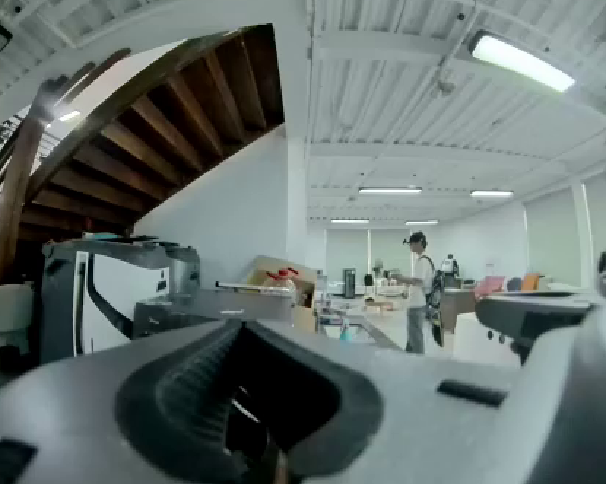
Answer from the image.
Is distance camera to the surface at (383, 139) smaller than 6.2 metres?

Yes.

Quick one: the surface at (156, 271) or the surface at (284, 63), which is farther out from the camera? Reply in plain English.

It would be the surface at (284, 63).

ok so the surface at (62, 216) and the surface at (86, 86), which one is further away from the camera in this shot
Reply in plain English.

It would be the surface at (62, 216).

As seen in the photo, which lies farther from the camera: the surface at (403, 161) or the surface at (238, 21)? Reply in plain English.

The surface at (403, 161) is deeper.

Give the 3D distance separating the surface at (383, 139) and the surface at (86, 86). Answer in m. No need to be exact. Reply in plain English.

Straight line: 3.3 metres.

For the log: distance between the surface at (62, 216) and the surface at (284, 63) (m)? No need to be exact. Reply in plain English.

Around 2.3 metres, point to point.

